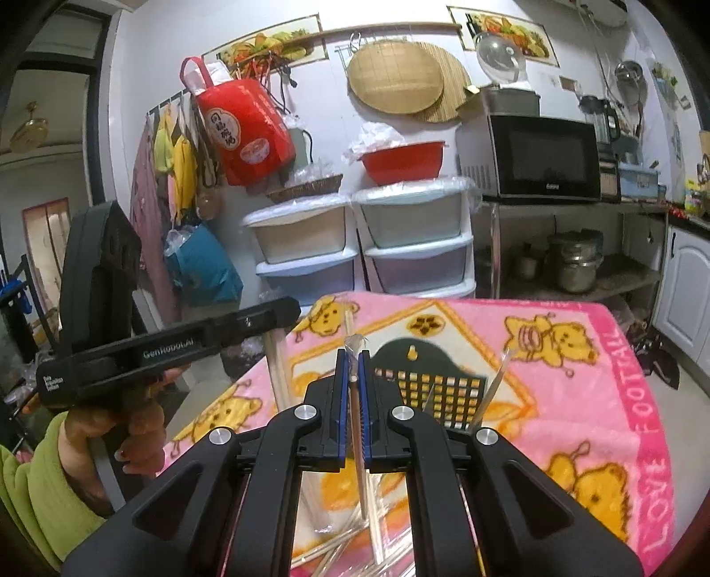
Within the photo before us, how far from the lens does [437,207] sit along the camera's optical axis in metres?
0.720

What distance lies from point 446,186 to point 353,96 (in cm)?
59.3

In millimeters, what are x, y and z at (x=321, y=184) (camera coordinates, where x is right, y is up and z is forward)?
(-95, 328, 788)

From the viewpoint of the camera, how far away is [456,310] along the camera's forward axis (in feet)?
2.066

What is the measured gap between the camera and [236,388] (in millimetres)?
498

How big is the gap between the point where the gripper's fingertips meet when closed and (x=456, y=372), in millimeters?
191

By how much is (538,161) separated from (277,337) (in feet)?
2.773

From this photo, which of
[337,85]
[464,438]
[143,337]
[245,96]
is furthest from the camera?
[337,85]

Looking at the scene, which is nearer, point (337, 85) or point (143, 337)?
point (143, 337)

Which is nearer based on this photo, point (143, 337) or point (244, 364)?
point (143, 337)

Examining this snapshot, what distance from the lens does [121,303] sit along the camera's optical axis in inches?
5.23

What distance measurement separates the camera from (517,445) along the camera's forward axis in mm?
266

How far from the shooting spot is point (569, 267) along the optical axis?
30.07 inches

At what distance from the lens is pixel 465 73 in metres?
0.787

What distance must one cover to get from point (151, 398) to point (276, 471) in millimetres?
136

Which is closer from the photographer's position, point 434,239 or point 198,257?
point 434,239

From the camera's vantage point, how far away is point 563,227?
1002 mm

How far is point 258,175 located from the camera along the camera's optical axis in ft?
2.867

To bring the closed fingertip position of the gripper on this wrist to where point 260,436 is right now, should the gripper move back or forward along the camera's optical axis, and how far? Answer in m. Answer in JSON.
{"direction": "back", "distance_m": 0.060}

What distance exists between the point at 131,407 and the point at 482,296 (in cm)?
99.9

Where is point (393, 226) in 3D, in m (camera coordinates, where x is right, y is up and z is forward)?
(0.118, 0.187, 0.758)

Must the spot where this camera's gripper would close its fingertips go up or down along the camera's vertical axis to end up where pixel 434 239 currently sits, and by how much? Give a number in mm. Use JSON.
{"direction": "up", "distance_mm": 192}

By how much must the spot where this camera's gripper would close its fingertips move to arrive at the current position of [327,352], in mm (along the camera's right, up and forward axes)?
(-53, -93, 443)

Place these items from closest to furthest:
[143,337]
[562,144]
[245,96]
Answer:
[143,337] < [562,144] < [245,96]

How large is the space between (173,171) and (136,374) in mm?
1199

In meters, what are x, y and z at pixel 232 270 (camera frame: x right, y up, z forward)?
(-0.529, 0.096, 1.127)

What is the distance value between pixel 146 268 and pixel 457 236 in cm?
134.1
